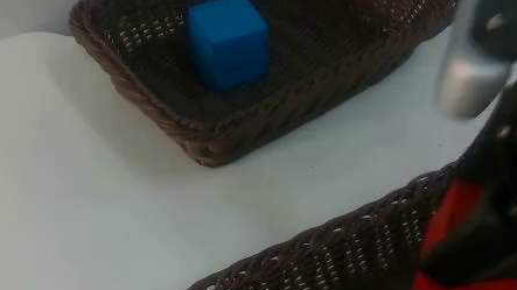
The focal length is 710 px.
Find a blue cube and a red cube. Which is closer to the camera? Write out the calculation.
Blue cube: pixel (228, 42), depth ≈ 56.0 cm
Red cube: pixel (468, 285), depth ≈ 37.2 cm
Depths: 37.2 < 56.0
Closer: red cube
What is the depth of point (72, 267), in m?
0.509
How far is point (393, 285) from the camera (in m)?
0.491
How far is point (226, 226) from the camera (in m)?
0.534
